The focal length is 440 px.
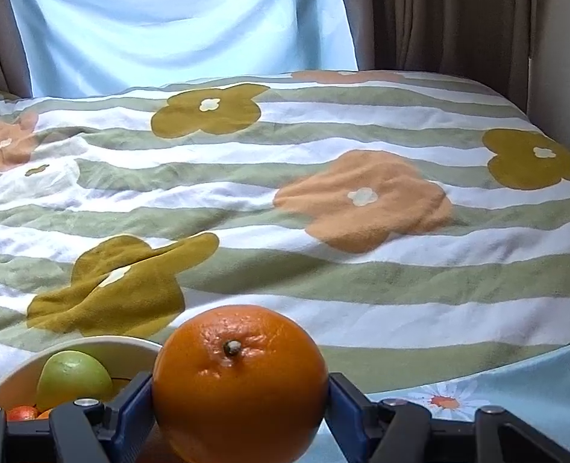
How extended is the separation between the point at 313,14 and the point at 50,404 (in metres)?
1.369

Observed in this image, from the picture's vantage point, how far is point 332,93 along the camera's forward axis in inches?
39.73

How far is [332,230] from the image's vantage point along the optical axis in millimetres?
663

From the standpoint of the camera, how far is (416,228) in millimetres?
663

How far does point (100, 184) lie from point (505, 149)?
81.5cm

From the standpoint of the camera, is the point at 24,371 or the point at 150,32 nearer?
the point at 24,371

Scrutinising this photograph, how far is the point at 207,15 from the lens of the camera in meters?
1.302

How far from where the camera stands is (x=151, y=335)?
0.540 meters

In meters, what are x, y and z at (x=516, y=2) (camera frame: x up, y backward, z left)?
(0.646, -1.014, -0.656)

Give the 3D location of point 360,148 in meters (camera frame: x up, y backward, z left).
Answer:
(0.160, -0.844, -0.144)

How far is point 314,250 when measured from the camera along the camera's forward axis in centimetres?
62.9

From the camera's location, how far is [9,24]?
3.960 ft

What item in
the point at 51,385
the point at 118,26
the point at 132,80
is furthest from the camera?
the point at 132,80

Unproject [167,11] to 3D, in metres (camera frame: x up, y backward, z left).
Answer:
(0.716, -1.289, 0.355)

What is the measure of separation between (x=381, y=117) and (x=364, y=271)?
45.8 centimetres

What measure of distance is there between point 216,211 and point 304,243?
0.587 feet

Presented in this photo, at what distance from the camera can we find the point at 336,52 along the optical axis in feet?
4.587

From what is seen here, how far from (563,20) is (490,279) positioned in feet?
2.658

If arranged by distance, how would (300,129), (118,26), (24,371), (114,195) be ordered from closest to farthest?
(24,371) → (114,195) → (300,129) → (118,26)

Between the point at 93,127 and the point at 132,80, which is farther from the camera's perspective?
the point at 132,80

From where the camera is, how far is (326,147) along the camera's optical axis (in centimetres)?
85.9

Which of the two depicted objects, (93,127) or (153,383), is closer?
(153,383)

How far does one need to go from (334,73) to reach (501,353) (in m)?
0.882
